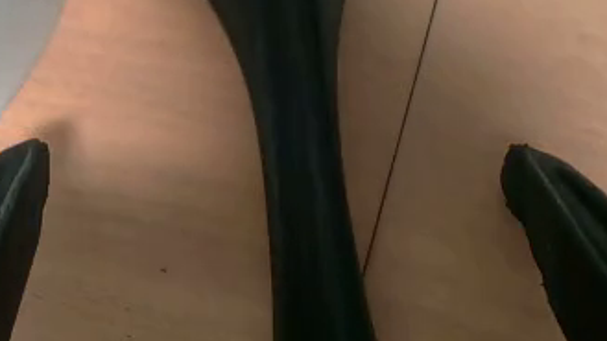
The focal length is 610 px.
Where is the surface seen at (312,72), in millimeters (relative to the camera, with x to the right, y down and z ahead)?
(2, -20, 127)

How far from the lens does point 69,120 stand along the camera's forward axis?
136 millimetres

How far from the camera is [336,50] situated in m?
0.135

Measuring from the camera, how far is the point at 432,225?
137 mm

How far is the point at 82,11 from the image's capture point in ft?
0.469

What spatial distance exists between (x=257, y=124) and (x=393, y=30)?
0.145 ft

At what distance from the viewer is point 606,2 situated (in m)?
0.153

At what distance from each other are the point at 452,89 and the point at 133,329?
0.297 ft

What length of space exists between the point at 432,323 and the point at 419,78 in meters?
0.056

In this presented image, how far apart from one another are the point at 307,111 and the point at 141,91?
0.139ft

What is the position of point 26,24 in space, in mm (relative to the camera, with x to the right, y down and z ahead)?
(-62, -33, 130)

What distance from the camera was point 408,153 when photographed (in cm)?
14.1

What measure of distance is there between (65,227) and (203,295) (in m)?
0.035

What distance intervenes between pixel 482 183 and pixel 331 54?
0.147 ft

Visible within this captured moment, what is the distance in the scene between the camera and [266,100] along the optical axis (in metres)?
0.126

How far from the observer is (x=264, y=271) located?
132 mm

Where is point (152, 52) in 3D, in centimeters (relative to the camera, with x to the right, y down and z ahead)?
(-3.7, -2.8, 14.2)

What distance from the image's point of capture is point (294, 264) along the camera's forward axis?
11.7 cm
